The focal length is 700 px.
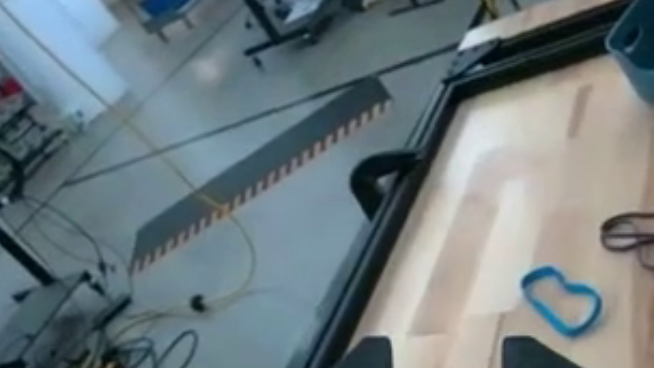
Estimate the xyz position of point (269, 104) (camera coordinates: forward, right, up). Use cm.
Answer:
(414.2, -31.8, 45.3)

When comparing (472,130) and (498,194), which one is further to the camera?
(472,130)

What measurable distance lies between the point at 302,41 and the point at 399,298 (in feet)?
14.339

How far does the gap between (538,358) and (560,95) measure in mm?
599

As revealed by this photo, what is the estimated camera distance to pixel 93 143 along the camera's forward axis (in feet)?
18.825

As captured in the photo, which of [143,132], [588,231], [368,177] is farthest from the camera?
[143,132]

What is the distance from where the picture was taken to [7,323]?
3.368 meters

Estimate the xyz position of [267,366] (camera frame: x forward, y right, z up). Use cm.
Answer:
(210.7, -17.6, -55.9)

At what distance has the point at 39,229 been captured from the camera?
14.288 feet

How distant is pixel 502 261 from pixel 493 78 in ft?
0.938

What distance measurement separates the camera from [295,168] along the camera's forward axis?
10.499ft

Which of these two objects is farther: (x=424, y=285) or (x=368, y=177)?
(x=368, y=177)

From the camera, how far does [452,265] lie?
1.765ft

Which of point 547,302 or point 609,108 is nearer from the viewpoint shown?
point 547,302

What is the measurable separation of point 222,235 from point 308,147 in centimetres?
59.5

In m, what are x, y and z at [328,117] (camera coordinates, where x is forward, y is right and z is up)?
(3.491, 0.015, 0.322)

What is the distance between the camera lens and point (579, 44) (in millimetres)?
674

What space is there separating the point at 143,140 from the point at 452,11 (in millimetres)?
2479

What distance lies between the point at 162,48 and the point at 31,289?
135.21 inches

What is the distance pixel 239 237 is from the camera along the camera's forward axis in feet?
9.711

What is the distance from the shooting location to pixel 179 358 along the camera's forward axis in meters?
2.452

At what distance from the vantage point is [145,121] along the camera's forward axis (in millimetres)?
5426

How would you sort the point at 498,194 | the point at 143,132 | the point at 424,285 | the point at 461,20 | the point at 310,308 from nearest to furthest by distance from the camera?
1. the point at 424,285
2. the point at 498,194
3. the point at 310,308
4. the point at 461,20
5. the point at 143,132
